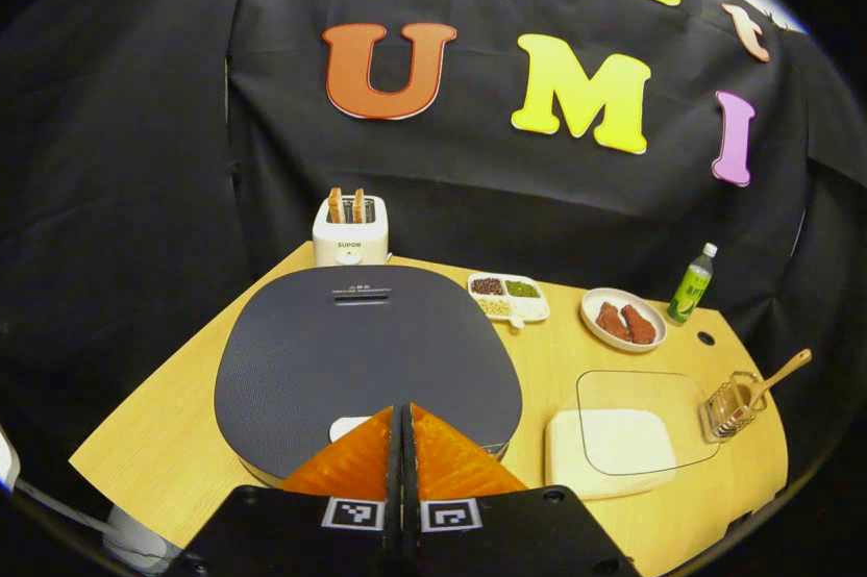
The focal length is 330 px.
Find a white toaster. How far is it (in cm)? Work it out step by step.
Pixel: (348, 231)
Edges: (312, 231), (387, 228)
Size in pixels = √((387 - 312)² + (231 - 228)²) = 75 px
Actual size ≈ 11.5 cm
Distance = focal length × actual size / size in pixels = 330 × 11.5 / 75 = 50.6 cm
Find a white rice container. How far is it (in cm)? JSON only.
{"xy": [607, 452], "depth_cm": 28.2}
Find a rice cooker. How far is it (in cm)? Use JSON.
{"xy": [365, 358], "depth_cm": 19.9}
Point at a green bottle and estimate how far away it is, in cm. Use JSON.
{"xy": [692, 282], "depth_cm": 50.4}
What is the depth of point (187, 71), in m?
0.487
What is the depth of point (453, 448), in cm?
10.4
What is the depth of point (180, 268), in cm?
70.9
